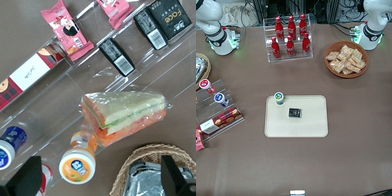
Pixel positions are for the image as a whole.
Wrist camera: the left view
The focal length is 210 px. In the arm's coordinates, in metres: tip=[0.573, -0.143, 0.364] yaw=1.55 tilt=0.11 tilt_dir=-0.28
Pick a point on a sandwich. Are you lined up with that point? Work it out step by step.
Sandwich: at (124, 110)
Where the gripper would land: (117, 72)
Error right in the image ≈ 0.016 m
Error up in the image ≈ -0.015 m
Image right, in the arm's axes = (cos(yaw), sin(yaw)) = (cos(1.55), sin(1.55)) = (0.021, 1.000)
Image up, in the arm's axes = (-sin(yaw), cos(yaw)) = (-1.000, 0.021)
Move = error right × image right + error up × image up = 0.016 × (0.021, 1.000) + (-0.015) × (-1.000, 0.021) = (0.015, 0.016) m
Target = tip + move = (0.573, -0.143) + (0.015, 0.016) = (0.588, -0.127) m
Length of the move = √(0.015² + 0.016²) = 0.022 m
Lined up (within 0.02 m)? 0.022 ≥ 0.02, so no
